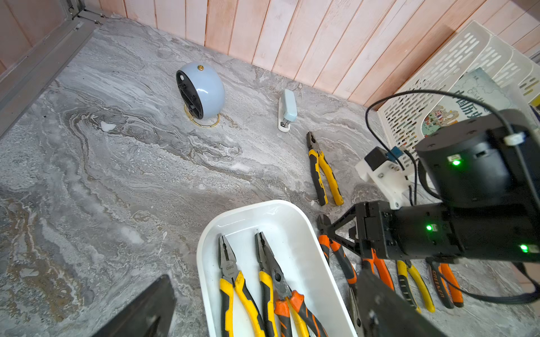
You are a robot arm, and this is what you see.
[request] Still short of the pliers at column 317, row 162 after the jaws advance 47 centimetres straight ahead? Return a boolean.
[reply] False
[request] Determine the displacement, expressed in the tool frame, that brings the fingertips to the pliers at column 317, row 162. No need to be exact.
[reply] Right by 11 centimetres, down by 8 centimetres, forward by 31 centimetres
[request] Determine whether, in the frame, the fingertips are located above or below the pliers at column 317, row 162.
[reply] Below
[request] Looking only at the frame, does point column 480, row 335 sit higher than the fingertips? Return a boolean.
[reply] False
